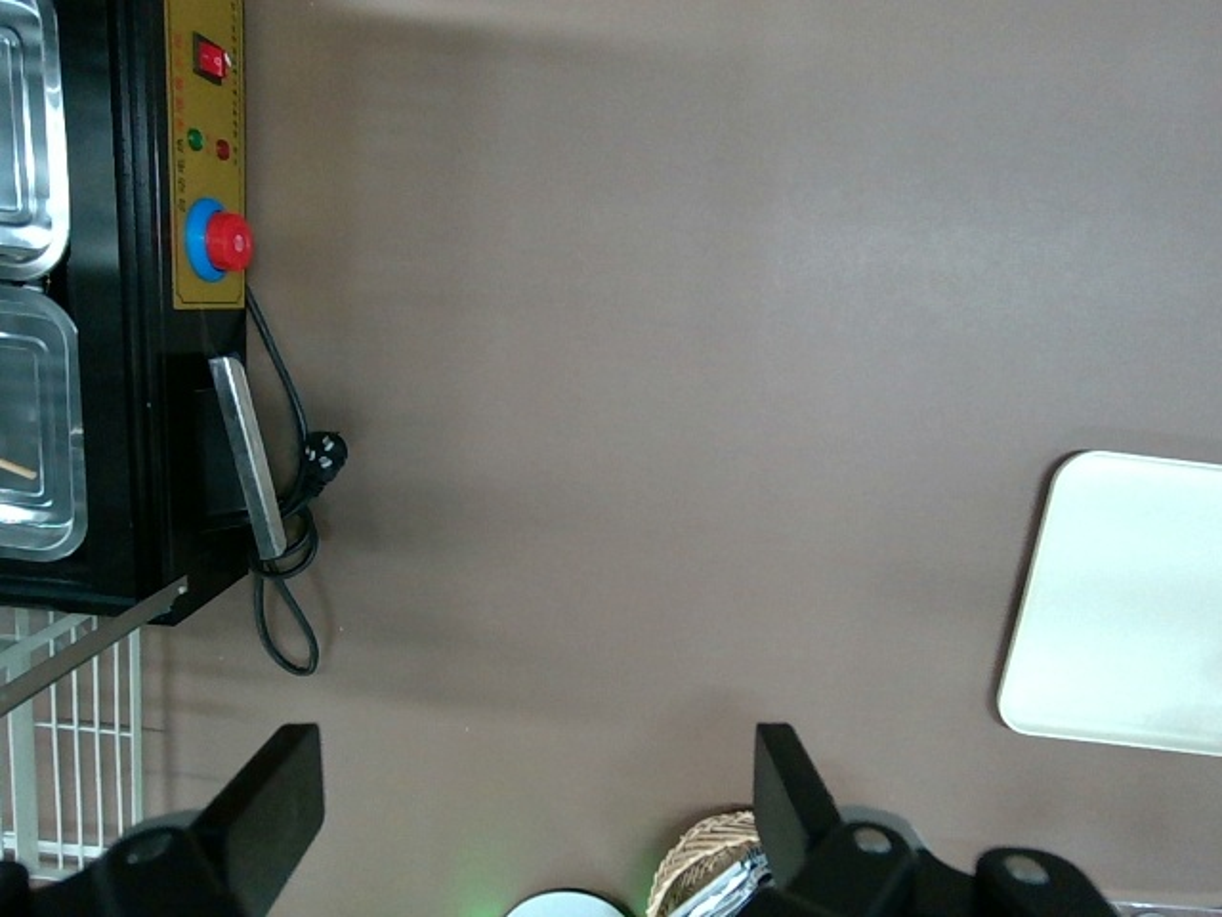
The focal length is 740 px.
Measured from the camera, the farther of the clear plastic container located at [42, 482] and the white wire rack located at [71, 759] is the white wire rack.
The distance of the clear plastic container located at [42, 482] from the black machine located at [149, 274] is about 0.15 m.
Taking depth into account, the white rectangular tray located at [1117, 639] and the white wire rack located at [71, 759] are 0.94 m apart.
